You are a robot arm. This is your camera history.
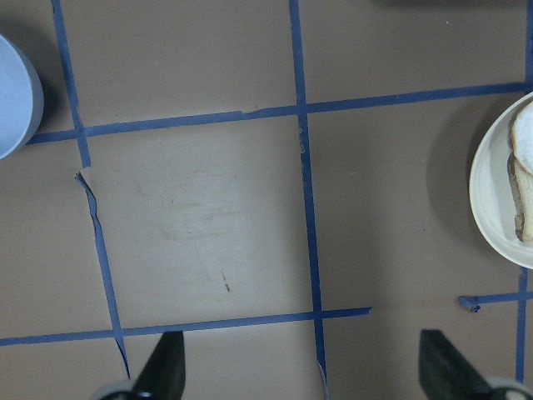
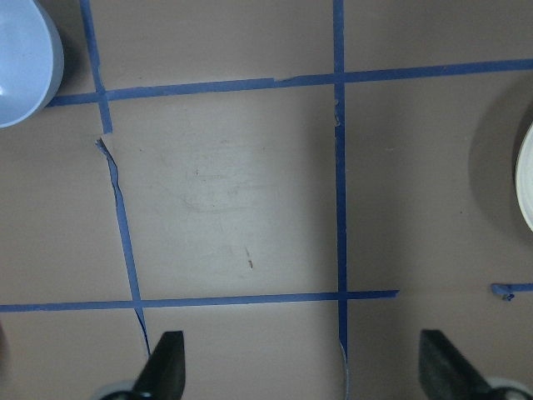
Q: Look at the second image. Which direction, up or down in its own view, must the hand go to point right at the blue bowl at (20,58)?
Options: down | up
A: up
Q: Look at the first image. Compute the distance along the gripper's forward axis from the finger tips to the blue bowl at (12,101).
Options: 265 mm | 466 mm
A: 265 mm
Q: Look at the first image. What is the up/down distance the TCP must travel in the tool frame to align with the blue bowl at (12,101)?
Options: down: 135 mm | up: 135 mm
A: up: 135 mm
